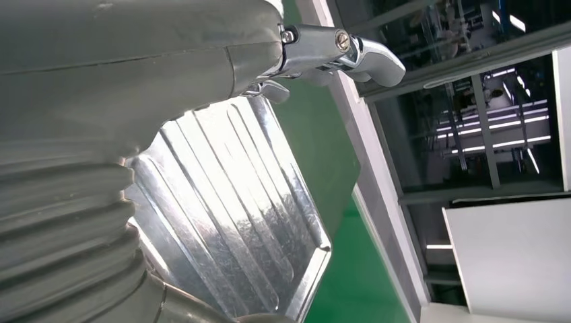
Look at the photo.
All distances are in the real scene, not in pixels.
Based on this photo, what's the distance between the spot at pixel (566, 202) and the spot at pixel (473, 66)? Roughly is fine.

149 cm

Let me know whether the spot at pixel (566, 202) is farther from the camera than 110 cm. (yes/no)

Yes

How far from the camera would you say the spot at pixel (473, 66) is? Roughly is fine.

254 cm

